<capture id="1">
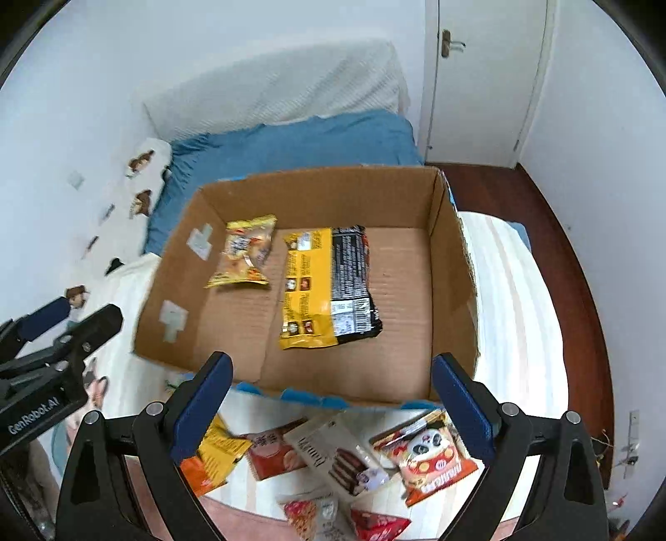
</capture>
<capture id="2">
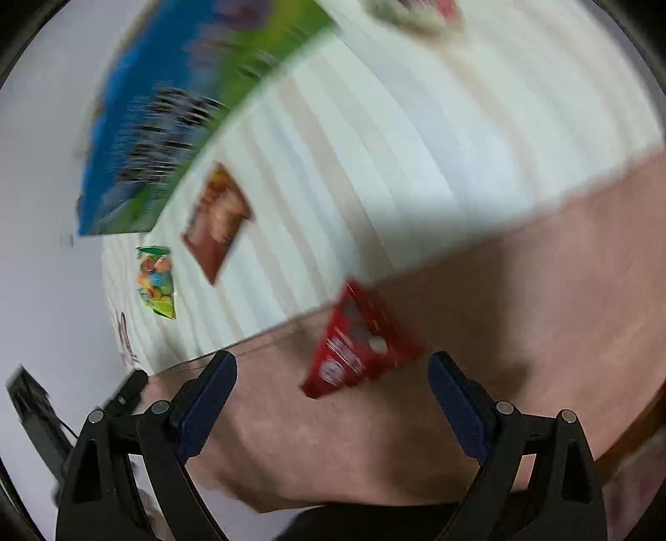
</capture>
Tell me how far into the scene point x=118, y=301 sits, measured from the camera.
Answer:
39.4 centimetres
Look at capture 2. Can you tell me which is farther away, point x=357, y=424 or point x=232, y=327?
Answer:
point x=232, y=327
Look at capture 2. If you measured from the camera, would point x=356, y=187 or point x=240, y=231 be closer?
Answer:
point x=356, y=187
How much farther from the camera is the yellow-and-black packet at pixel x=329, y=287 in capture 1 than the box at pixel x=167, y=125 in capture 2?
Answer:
13.2 centimetres
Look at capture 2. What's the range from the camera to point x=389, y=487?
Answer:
17.5 centimetres
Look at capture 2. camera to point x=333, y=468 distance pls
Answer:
20.4 centimetres
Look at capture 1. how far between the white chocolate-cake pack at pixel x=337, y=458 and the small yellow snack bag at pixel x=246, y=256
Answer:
26.7 centimetres
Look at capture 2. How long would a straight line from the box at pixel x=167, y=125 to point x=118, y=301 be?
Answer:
42.4 centimetres
